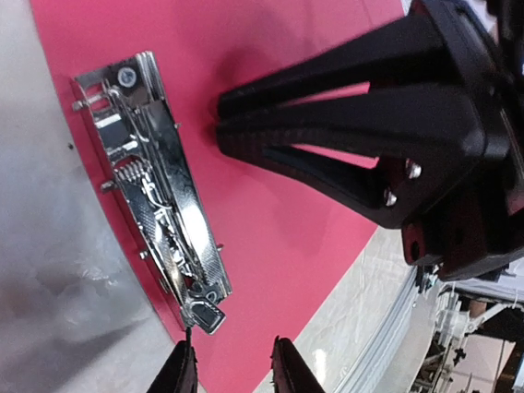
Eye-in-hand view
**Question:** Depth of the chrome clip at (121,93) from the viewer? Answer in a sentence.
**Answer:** From where the picture was taken, the chrome clip is about 89mm away.

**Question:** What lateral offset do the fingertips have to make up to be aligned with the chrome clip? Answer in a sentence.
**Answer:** The lateral shift required before the jaws line up with the chrome clip is 33mm to the left.

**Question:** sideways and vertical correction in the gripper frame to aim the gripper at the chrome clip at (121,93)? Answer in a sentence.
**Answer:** The in-plane displacement from the gripper axis to the chrome clip at (121,93) amounts to 33mm to the left and 73mm up.

